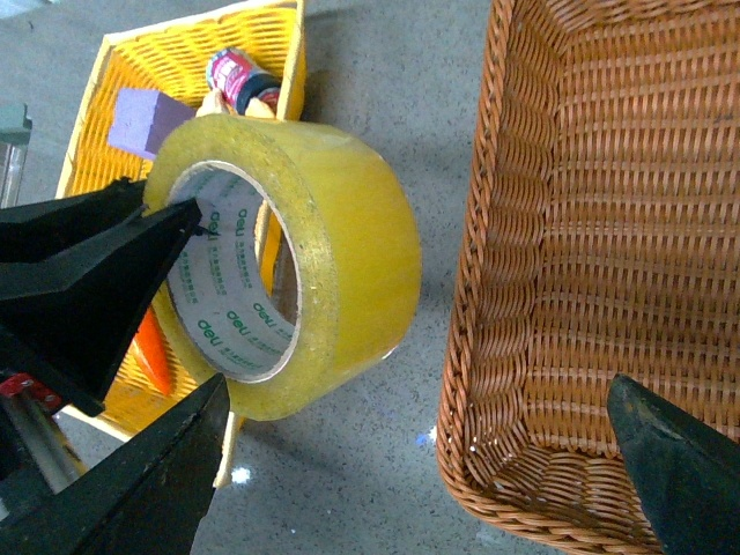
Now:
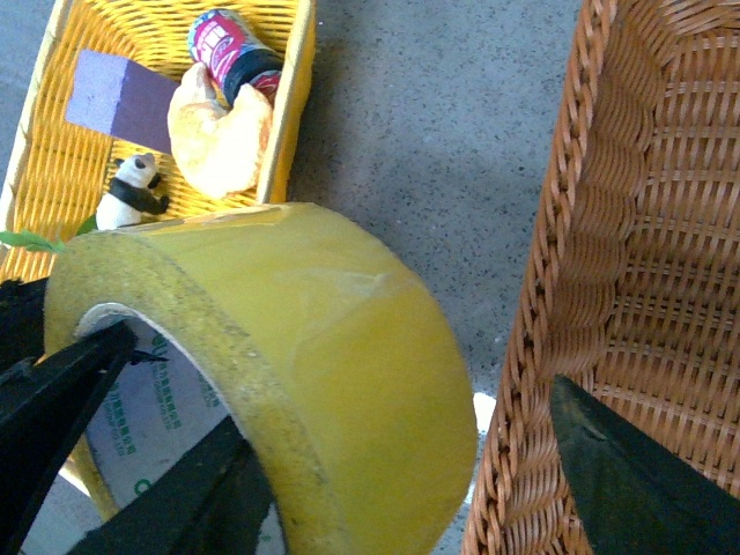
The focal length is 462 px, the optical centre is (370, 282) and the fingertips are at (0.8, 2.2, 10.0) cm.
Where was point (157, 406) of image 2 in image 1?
[211, 277]
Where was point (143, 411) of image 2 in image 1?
[202, 277]
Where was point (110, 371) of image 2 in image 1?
[186, 232]
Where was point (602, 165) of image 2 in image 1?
[518, 121]
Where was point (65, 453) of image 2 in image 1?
[161, 282]
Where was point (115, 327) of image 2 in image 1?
[189, 202]
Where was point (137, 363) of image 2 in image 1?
[200, 235]
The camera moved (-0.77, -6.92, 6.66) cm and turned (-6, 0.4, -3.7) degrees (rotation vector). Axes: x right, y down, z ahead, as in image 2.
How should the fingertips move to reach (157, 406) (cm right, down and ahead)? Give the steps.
In image 1: (211, 277)
Lens distortion: small
Without the rotation = (211, 277) rotated by (6, -0.4, 3.7) degrees = (208, 218)
Shift in y = 218 − 406 = -188 px
Pixels from centre = 218 − 282 = -64 px
Depth = (focal length × move down − pixels from centre × move ahead) ÷ shift = (462 × (-6.92) − (-64) × 6.66) ÷ (-188) = (-3197.04 − (-426.24)) ÷ (-188) = -2770.8 ÷ (-188) = 14.7 cm
Right of the camera = (x − centre x) × depth ÷ focal length = (157 − 370) × 14.7 ÷ 462 = -6.8 cm
Down from the camera = (y − centre y) × depth ÷ focal length = (406 − 282) × 14.7 ÷ 462 = 3.9 cm
From the fingertips = (right, down, depth) − fingertips = (-6.8, 3.9, 14.7) − (0.8, 2.2, 10.0) = (-7.6, 1.7, 4.7) cm
Between the fingers? no
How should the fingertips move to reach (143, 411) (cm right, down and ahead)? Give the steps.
In image 1: (202, 277)
Lens distortion: small
Without the rotation = (202, 277) rotated by (6, -0.4, 3.7) degrees = (199, 217)
Shift in y = 217 − 411 = -194 px
Pixels from centre = 217 − 282 = -65 px
Depth = (focal length × move down − pixels from centre × move ahead) ÷ shift = (462 × (-6.92) − (-65) × 6.66) ÷ (-194) = (-3197.04 − (-432.9)) ÷ (-194) = -2764.14 ÷ (-194) = 14.2 cm
Right of the camera = (x − centre x) × depth ÷ focal length = (143 − 370) × 14.2 ÷ 462 = -7.0 cm
Down from the camera = (y − centre y) × depth ÷ focal length = (411 − 282) × 14.2 ÷ 462 = 4.0 cm
From the fingertips = (right, down, depth) − fingertips = (-7.0, 4.0, 14.2) − (0.8, 2.2, 10.0) = (-7.8, 1.8, 4.2) cm
Between the fingers? no
